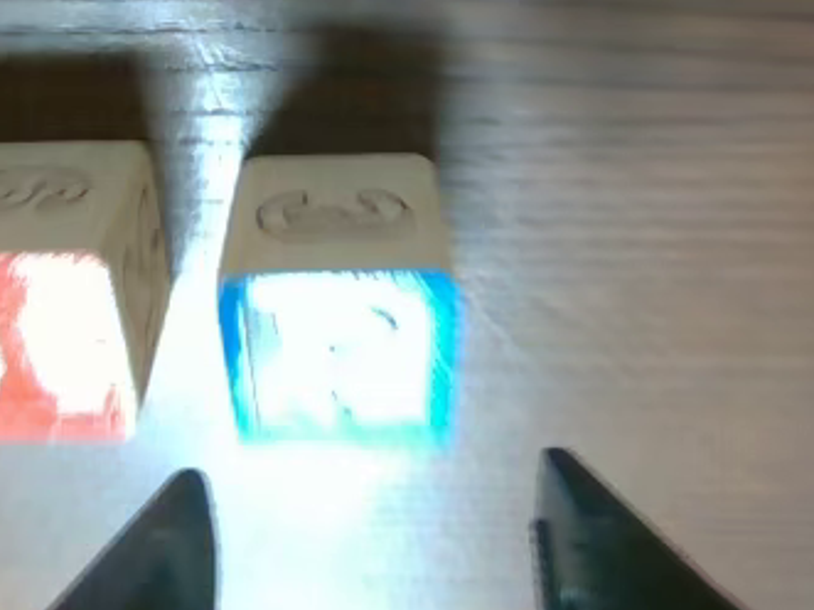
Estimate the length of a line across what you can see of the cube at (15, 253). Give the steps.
Real size ~ 4.2 cm
Edges: (15, 143), (15, 439)
Size in the image = 439 - 143 = 296 px
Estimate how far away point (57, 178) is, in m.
0.110
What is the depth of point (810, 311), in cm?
14.1
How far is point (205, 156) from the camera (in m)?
0.122
